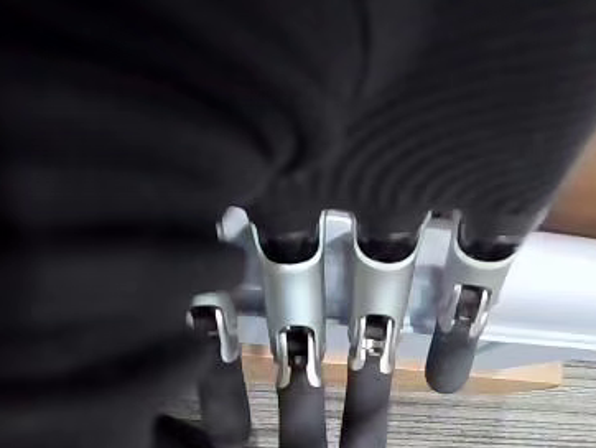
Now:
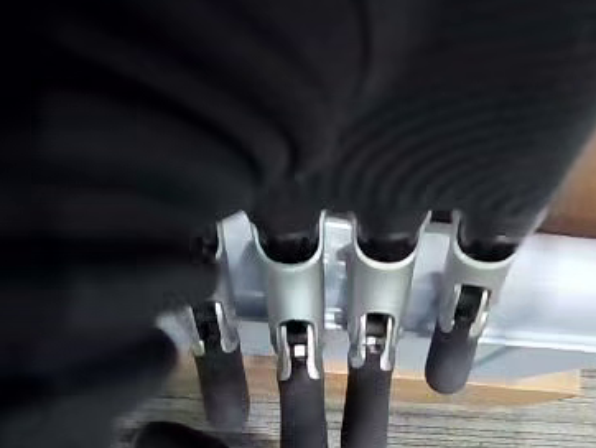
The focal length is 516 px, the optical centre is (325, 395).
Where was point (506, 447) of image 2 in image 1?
[486, 434]
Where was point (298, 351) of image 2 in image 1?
moved
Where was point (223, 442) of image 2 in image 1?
[206, 431]
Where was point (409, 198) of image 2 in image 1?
on the gripper
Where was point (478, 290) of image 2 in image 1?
on the gripper
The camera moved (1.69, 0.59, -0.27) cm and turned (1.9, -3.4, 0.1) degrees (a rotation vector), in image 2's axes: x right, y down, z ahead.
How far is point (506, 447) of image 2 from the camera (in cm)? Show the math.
In image 1: (486, 434)
Lens distortion: small
Without the rotation = (486, 434) rotated by (-1.9, 3.4, -0.1) degrees = (521, 452)
Disparity in x = 521 - 506 = 15 px
Pixels from centre = 521 - 325 = 196 px
Depth = (focal length · move right - pixels from centre · move ahead) / disparity = (516 · 1.69 - 196 · (-0.27)) / 15 = (872.04 - (-52.92)) / 15 = 924.96 / 15 = 61.7 cm
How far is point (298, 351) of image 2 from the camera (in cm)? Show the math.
In image 1: it moved, so can't triangulate
Depth by eye ≈ 14.3 cm
